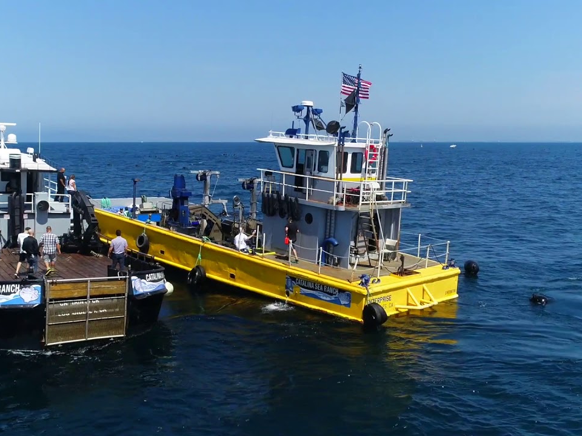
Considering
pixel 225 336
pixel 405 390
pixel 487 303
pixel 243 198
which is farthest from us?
pixel 243 198

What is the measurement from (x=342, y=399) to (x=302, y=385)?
3.64ft

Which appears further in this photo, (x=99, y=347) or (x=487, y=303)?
(x=487, y=303)

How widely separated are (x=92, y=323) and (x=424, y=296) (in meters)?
9.99

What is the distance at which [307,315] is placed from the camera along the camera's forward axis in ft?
59.1

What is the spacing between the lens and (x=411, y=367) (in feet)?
47.9

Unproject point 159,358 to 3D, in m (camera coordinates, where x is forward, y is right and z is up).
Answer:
(15.09, -3.32, -3.57)

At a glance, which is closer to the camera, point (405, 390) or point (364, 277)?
point (405, 390)

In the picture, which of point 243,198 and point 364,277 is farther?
point 243,198

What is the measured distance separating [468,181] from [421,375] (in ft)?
193

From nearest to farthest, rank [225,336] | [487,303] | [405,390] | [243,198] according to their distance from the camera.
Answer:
[405,390] < [225,336] < [487,303] < [243,198]

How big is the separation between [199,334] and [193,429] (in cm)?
534

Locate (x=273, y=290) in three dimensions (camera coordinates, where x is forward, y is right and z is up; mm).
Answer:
(19181, -576, -2348)

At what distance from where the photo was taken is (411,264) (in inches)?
797

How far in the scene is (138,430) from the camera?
38.1 feet

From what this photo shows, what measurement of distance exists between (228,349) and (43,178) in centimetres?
1043

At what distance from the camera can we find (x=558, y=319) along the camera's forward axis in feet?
59.2

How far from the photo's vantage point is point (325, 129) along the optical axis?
20.7 meters

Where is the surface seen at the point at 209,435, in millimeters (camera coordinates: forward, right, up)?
(11441, -1569, -4188)

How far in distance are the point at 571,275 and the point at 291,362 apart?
45.8ft

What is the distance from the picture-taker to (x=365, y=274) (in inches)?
728

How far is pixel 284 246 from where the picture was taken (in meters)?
20.5

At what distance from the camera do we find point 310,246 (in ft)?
64.8
